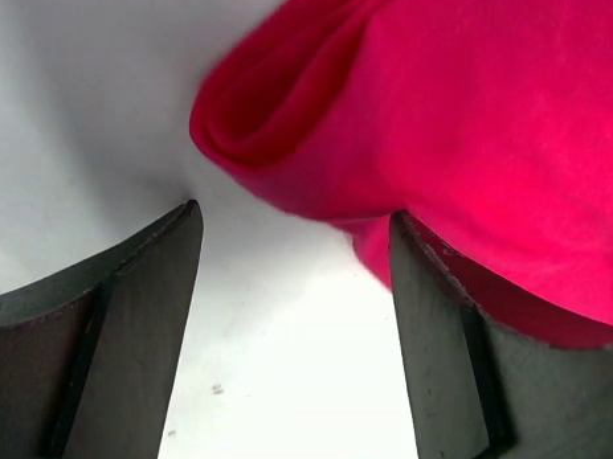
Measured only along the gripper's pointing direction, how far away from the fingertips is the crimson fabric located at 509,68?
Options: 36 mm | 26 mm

36 mm

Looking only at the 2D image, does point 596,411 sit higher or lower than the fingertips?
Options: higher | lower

lower

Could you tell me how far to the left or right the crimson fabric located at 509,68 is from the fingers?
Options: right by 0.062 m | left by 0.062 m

right by 0.062 m

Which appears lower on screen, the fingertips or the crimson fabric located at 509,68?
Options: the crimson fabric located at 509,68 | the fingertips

the fingertips

